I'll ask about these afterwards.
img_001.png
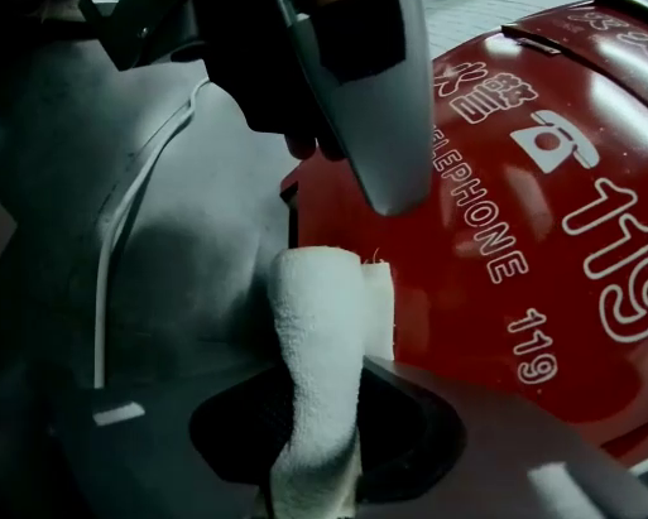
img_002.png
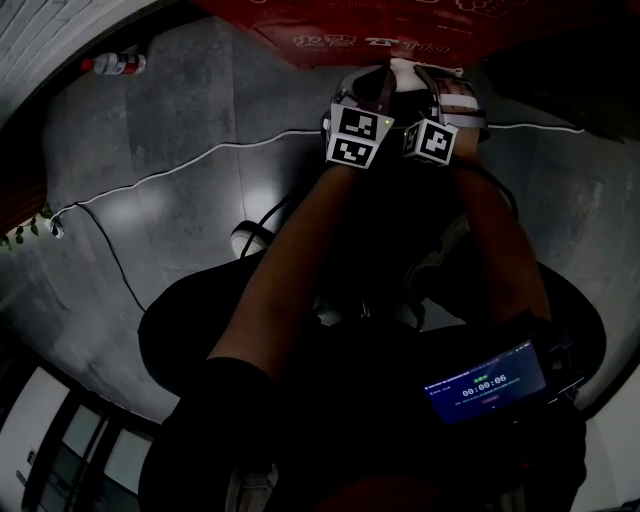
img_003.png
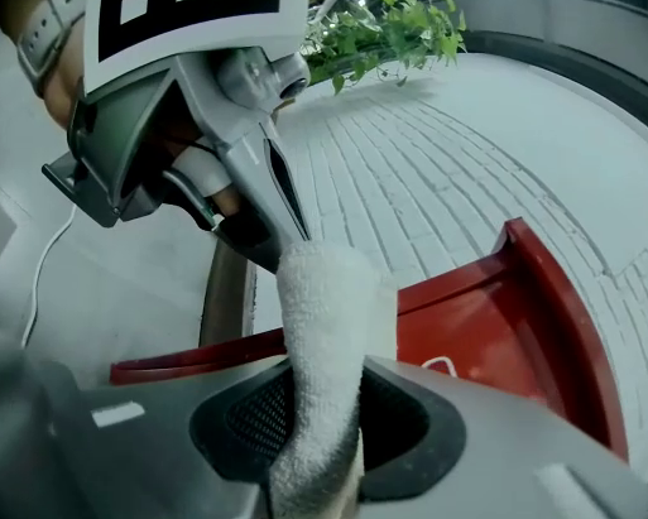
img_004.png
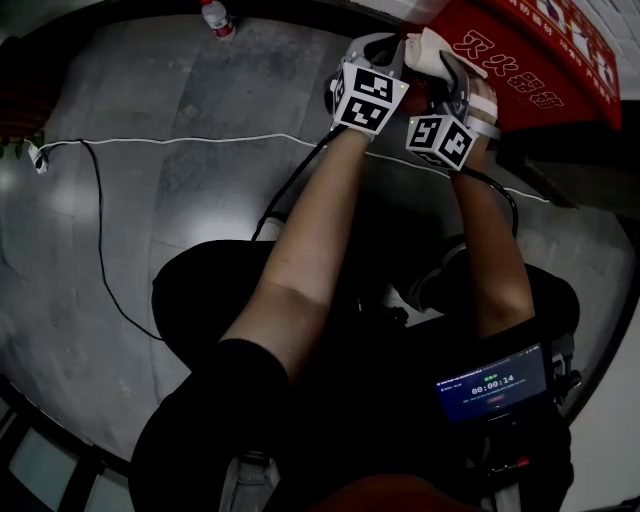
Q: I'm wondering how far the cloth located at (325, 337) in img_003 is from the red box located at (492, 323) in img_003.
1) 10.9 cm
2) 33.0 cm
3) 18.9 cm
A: 1) 10.9 cm
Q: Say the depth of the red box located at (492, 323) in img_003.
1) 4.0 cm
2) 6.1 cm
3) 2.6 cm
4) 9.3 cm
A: 4) 9.3 cm
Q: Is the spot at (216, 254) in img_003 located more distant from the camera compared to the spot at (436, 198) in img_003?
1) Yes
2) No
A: 1) Yes
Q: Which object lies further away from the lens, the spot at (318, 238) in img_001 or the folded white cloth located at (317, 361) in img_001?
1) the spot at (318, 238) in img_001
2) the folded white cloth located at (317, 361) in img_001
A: 1) the spot at (318, 238) in img_001
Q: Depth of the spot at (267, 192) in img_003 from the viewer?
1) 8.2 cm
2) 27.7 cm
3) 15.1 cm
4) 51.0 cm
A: 1) 8.2 cm
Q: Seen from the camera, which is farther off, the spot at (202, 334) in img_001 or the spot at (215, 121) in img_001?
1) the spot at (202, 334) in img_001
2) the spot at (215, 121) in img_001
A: 2) the spot at (215, 121) in img_001
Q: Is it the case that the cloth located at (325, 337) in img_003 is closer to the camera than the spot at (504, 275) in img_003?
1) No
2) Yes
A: 2) Yes
